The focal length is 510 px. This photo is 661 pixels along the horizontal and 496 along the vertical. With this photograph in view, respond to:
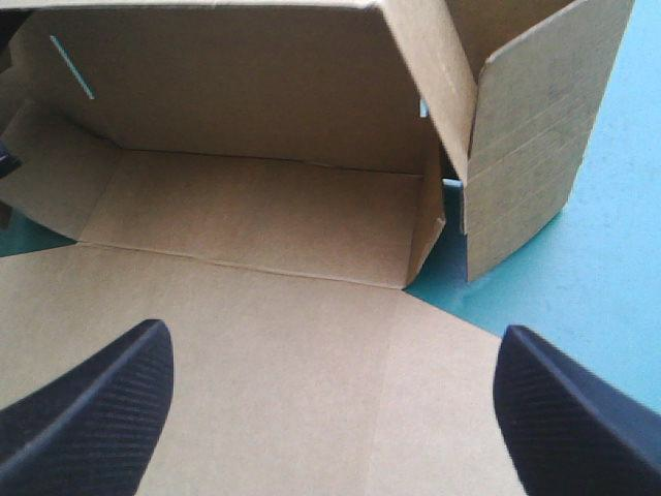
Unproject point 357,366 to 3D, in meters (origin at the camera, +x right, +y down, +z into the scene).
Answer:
(0.019, 0.095, 0.343)

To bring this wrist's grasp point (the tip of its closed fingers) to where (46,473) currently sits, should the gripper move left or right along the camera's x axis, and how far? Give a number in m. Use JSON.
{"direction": "left", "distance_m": 0.040}

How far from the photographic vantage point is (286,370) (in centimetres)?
34.9

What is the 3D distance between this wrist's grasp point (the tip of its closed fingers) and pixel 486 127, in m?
0.15

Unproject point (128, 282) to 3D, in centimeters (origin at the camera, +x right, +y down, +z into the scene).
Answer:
(-15.8, 4.6, 40.4)

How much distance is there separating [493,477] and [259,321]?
0.18 metres

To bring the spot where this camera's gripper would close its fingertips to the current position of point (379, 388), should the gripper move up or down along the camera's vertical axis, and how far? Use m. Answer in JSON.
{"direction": "down", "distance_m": 0.075}

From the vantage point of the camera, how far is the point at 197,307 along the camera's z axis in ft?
1.26

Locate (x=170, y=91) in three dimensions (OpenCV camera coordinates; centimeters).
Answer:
(-11.4, -9.6, 37.1)

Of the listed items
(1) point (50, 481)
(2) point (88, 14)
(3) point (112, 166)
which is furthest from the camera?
(3) point (112, 166)

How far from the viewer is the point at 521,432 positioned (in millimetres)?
108

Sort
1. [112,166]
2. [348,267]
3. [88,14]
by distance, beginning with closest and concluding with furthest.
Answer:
1. [88,14]
2. [348,267]
3. [112,166]

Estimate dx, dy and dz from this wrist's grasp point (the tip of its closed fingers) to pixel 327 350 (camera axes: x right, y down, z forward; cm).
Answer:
(-0.2, 5.5, 22.9)

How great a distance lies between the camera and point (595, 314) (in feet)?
1.10

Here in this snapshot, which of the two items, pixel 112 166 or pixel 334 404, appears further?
pixel 112 166

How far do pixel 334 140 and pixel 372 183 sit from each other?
52 mm

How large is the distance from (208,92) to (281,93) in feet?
0.18

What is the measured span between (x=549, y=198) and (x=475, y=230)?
72 millimetres

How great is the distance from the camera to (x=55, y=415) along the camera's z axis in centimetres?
7.8

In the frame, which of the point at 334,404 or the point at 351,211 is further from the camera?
the point at 351,211

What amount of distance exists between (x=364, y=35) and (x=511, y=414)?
22.8 centimetres

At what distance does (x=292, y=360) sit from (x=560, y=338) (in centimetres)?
17.6

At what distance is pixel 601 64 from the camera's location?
0.25 metres

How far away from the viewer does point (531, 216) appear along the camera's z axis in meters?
0.34

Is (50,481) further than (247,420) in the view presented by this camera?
No

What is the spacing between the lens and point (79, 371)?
3.64 inches

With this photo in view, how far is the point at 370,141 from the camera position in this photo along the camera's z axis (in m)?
0.38
